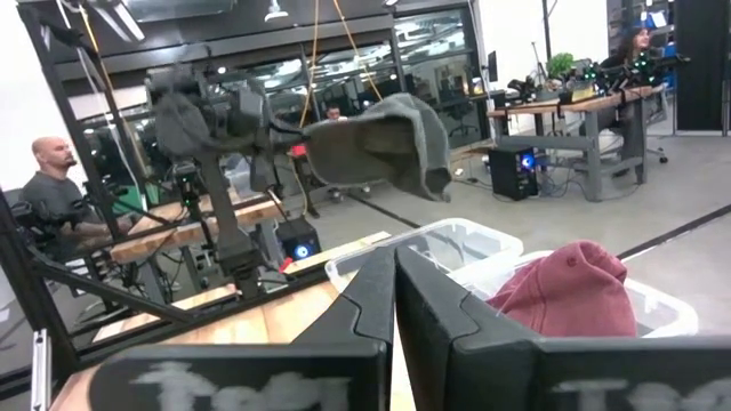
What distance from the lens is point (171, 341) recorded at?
74.1 centimetres

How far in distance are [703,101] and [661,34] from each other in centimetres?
79.0

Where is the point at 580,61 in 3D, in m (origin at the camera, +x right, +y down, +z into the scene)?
(1.889, -1.247, 3.222)

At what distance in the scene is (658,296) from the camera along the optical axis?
13.60 inches

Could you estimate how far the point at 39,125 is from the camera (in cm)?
285.1

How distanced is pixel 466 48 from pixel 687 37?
2.311 meters

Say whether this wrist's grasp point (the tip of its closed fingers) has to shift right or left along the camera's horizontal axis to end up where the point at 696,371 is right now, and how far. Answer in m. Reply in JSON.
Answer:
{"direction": "right", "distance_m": 0.021}

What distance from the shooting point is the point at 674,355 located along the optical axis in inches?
1.38

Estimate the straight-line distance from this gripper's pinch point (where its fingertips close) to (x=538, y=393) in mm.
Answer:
72

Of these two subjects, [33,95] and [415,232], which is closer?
[415,232]

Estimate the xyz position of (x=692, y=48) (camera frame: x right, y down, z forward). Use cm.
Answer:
(325.5, -154.1, 366.2)

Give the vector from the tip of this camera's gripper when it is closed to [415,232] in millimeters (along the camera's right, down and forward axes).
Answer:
(75, 29, 520)

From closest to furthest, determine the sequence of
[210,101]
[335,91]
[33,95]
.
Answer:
[210,101], [33,95], [335,91]

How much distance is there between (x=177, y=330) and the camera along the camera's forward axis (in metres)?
0.762

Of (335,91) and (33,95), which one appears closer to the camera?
(33,95)

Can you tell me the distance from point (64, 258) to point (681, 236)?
3.370m

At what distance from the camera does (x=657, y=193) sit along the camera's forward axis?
298.9 centimetres

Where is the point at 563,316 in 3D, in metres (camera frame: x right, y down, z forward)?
(0.169, 0.095, 0.313)

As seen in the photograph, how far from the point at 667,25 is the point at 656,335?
4.880 meters

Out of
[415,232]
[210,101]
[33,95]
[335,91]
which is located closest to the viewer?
[210,101]

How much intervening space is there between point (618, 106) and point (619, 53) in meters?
0.523

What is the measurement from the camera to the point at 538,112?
3.271 m

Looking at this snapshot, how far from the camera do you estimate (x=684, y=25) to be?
3.663 metres

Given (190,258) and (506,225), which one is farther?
(506,225)

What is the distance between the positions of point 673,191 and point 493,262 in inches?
133.39

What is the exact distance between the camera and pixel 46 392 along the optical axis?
2.087ft

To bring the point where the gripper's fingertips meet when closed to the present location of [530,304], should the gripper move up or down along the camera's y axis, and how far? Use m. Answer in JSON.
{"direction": "down", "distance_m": 0.073}
